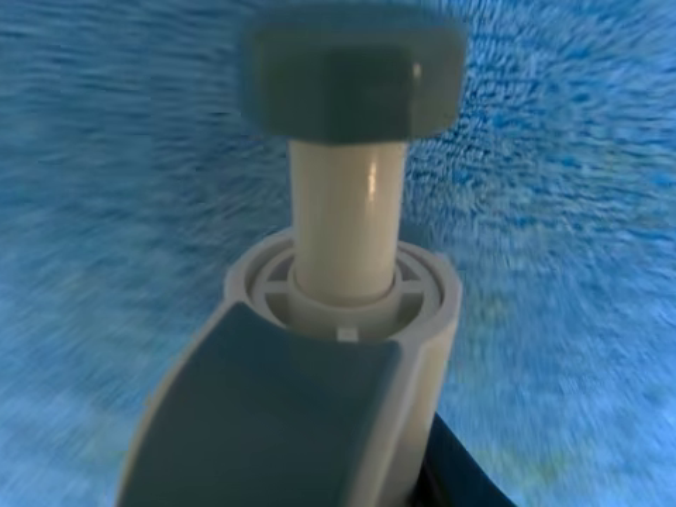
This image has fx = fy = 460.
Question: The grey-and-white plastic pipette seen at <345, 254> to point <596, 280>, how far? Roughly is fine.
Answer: It's about 78mm.

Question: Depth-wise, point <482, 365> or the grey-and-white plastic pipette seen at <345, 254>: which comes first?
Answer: The nearer one is the grey-and-white plastic pipette seen at <345, 254>.

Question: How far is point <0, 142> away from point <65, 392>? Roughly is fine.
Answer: Estimated: 88mm.

